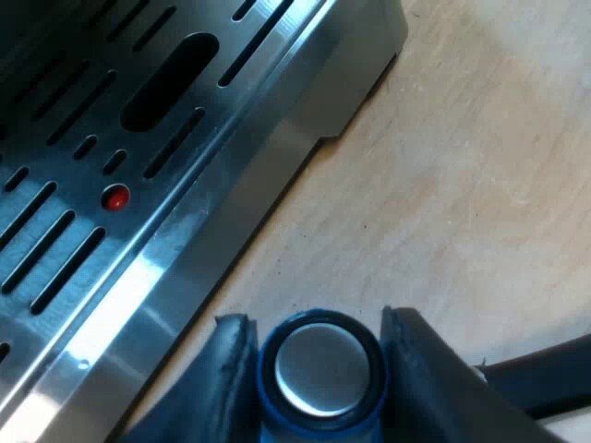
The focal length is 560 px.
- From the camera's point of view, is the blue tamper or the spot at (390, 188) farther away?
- the spot at (390, 188)
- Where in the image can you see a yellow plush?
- I can't see the yellow plush here.
